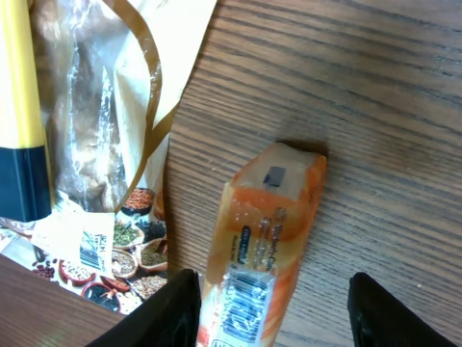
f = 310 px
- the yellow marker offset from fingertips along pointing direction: 2 inches
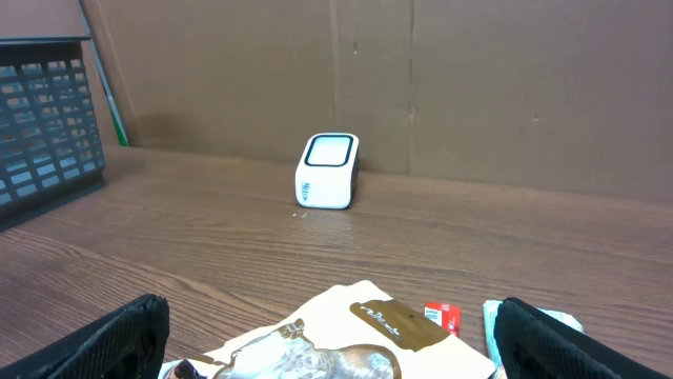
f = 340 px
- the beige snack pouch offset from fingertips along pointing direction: 5 inches
